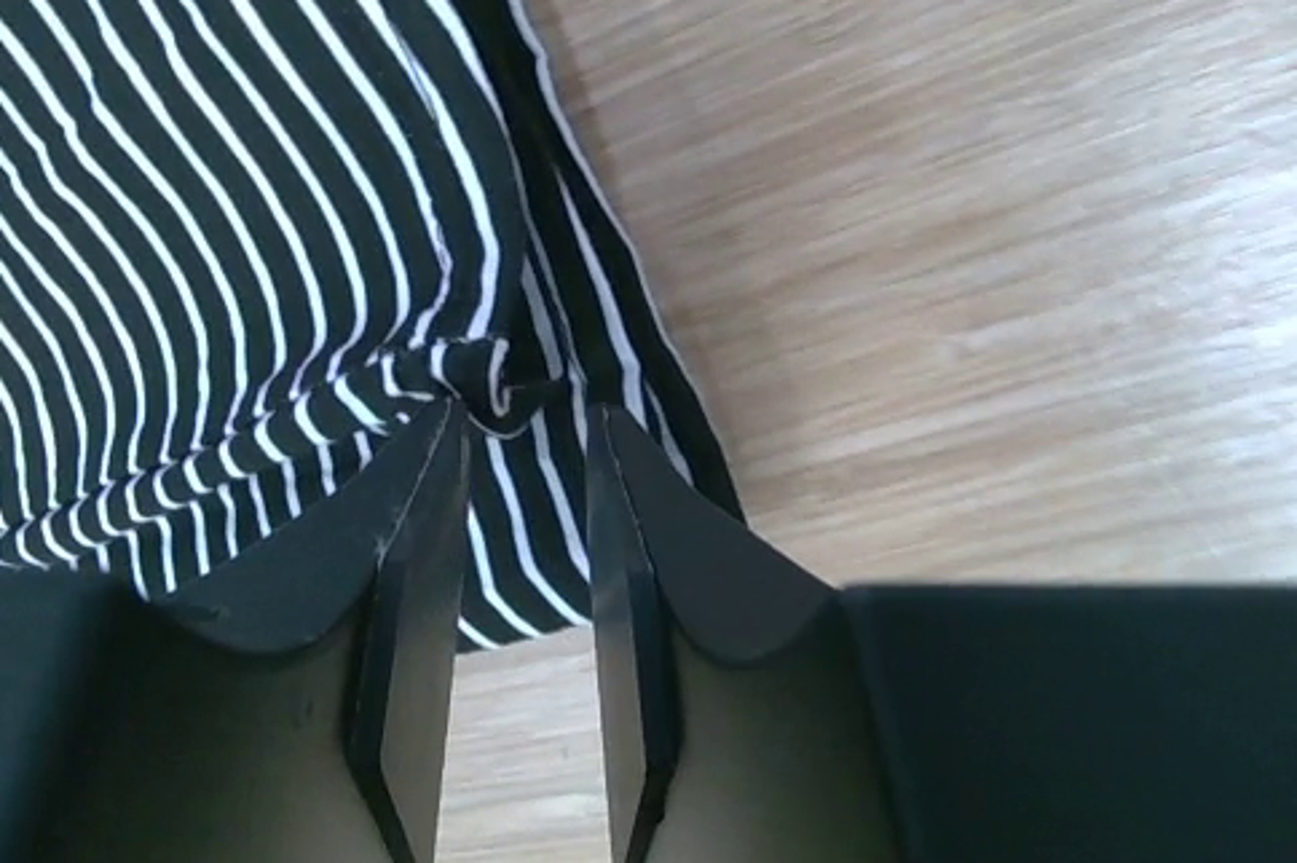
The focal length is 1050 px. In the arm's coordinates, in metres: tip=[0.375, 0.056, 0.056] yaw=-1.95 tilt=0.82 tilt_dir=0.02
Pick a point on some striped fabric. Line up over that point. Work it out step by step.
Striped fabric: pixel (199, 178)
Where the gripper would land: (598, 385)
Error right in the image ≈ -0.082 m
Error up in the image ≈ 0.035 m
Image right, in the arm's axes = (cos(yaw), sin(yaw)) = (cos(-1.95), sin(-1.95)) = (-0.370, -0.929)
Image up, in the arm's axes = (-sin(yaw), cos(yaw)) = (0.929, -0.370)
Move = error right × image right + error up × image up = -0.082 × (-0.370, -0.929) + 0.035 × (0.929, -0.370) = (0.063, 0.063) m
New position = tip + move = (0.375, 0.056) + (0.063, 0.063) = (0.438, 0.119) m
Length of the move = √(0.063² + 0.063²) = 0.089 m
Lined up to begin with (within 0.02 m)? 0.089 ≥ 0.02, so no
